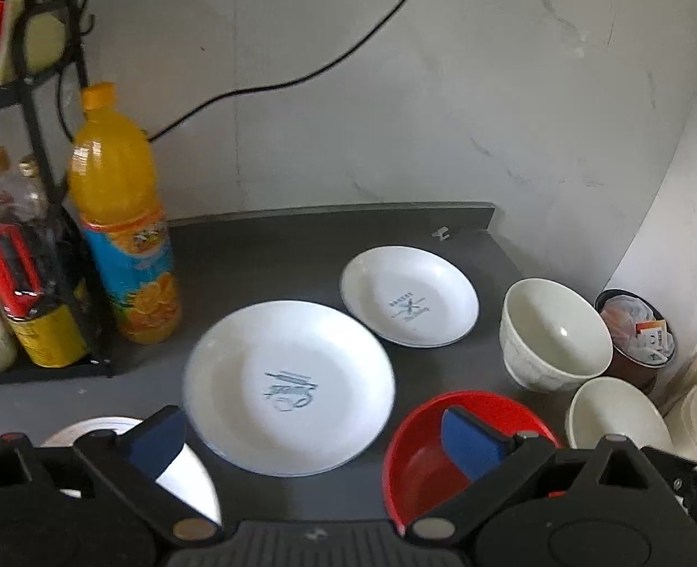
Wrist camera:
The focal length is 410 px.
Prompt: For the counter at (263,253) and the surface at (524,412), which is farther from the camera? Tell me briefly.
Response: The counter at (263,253) is more distant.

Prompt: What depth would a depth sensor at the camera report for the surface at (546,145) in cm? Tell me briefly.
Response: Around 61.8 centimeters.

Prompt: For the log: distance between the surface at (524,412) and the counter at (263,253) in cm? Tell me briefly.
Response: It comes to 39.8 centimeters.

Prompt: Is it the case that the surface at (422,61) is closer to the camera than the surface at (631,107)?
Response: yes

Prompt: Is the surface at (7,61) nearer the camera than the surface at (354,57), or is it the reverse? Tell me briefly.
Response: The surface at (7,61), it seems.

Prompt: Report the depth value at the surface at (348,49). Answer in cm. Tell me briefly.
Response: I'd estimate 43.9 centimeters.

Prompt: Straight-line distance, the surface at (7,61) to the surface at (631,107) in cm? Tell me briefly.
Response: 92.2 centimeters or so.

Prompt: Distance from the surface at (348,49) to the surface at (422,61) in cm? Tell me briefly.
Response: Best guess: 10.1 centimeters.

